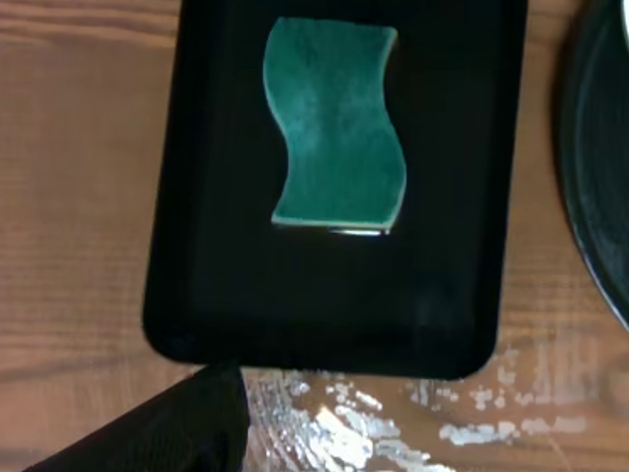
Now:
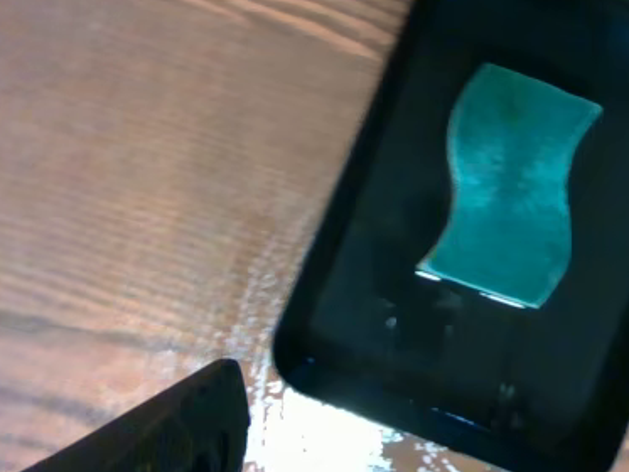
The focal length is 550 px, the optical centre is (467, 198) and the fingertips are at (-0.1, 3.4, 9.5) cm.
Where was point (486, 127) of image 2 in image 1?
[292, 75]
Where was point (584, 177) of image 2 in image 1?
[399, 95]
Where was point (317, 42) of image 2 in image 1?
[125, 46]
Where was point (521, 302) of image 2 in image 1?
[373, 226]
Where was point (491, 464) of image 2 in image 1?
[398, 378]
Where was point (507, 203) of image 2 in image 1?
[334, 139]
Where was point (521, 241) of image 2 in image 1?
[357, 170]
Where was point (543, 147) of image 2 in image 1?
[352, 79]
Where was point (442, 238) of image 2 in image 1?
[285, 187]
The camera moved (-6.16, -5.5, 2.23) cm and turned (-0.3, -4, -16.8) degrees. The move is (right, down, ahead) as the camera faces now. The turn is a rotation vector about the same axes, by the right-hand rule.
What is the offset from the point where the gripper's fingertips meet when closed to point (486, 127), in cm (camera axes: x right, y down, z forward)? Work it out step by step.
In image 1: (292, 75)
Lens distortion: small
Without the rotation = (292, 75) rotated by (0.3, 4, 16.8) degrees = (375, 35)
Disparity in x = 375 - 486 = -111 px
Pixels from centre = 375 - 467 = -92 px
Depth = (focal length * move right - pixels from centre * move ahead) / disparity = (550 * (-6.16) - (-92) * 2.23) / (-111) = (-3388 - (-205.16)) / (-111) = -3182.84 / (-111) = 28.7 cm
Right of the camera = (x - centre x) * depth / focal length = (486 - 467) * 28.7 / 550 = 1.0 cm
Down from the camera = (y - centre y) * depth / focal length = (127 - 198) * 28.7 / 550 = -3.7 cm
From the fingertips = (right, down, depth) - fingertips = (1.0, -3.7, 28.7) - (-0.1, 3.4, 9.5) = (1.1, -7.1, 19.2) cm
Would the fingertips close on that exact spot? no
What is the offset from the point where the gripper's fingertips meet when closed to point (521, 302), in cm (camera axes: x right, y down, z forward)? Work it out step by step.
In image 1: (373, 226)
Lens distortion: small
Without the rotation = (373, 226) rotated by (0.3, 4, 16.8) degrees = (408, 200)
Disparity in x = 408 - 521 = -113 px
Pixels from centre = 408 - 467 = -59 px
Depth = (focal length * move right - pixels from centre * move ahead) / disparity = (550 * (-6.16) - (-59) * 2.23) / (-113) = (-3388 - (-131.57)) / (-113) = -3256.43 / (-113) = 28.8 cm
Right of the camera = (x - centre x) * depth / focal length = (521 - 467) * 28.8 / 550 = 2.8 cm
Down from the camera = (y - centre y) * depth / focal length = (302 - 198) * 28.8 / 550 = 5.4 cm
From the fingertips = (right, down, depth) - fingertips = (2.8, 5.4, 28.8) - (-0.1, 3.4, 9.5) = (2.9, 2.0, 19.3) cm
Would the fingertips close on that exact spot? no
